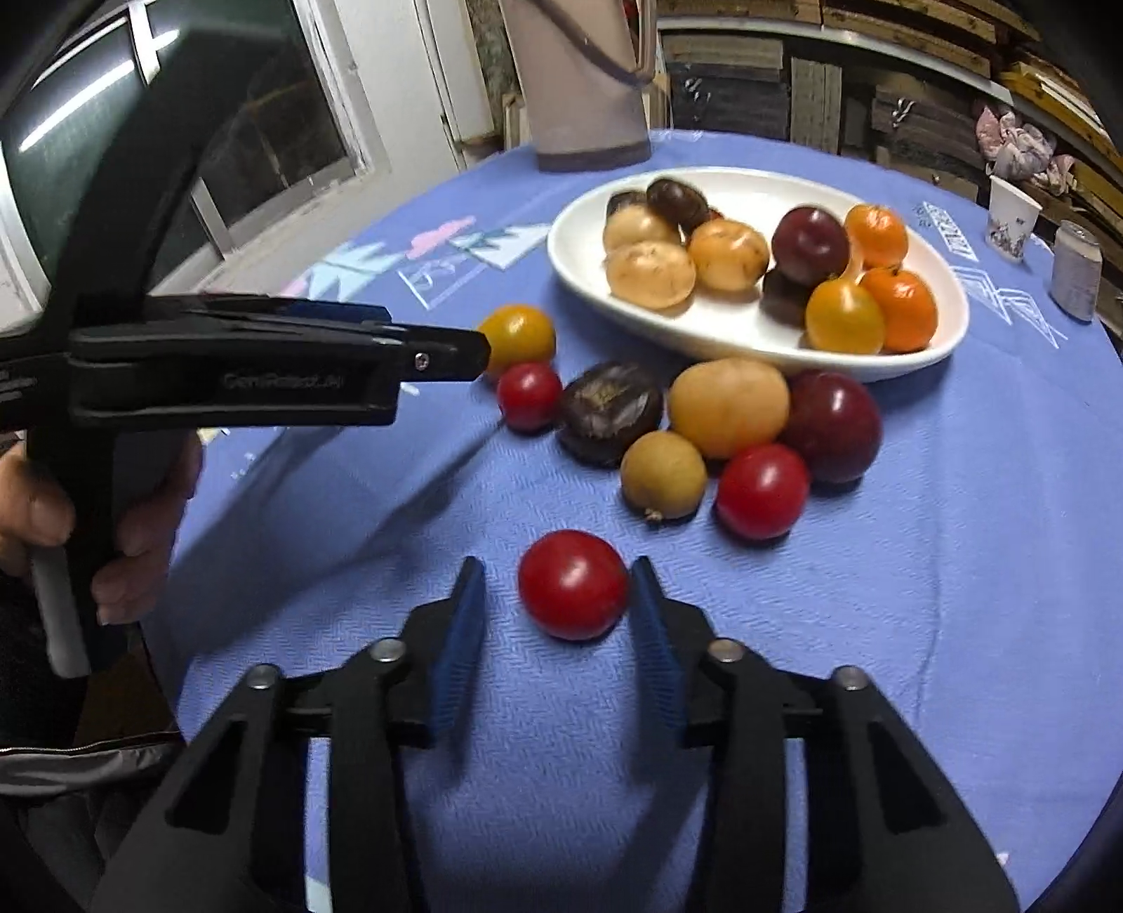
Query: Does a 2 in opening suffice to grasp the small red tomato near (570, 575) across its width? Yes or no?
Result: Yes.
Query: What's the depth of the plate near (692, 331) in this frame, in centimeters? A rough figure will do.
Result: Roughly 15 cm.
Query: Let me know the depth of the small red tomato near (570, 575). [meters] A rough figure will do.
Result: The camera is 0.11 m from the small red tomato near (570, 575).
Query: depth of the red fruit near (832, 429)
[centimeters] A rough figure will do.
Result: Close to 12 cm.
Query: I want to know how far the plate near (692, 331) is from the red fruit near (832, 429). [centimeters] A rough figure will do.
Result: Somewhere around 6 cm.
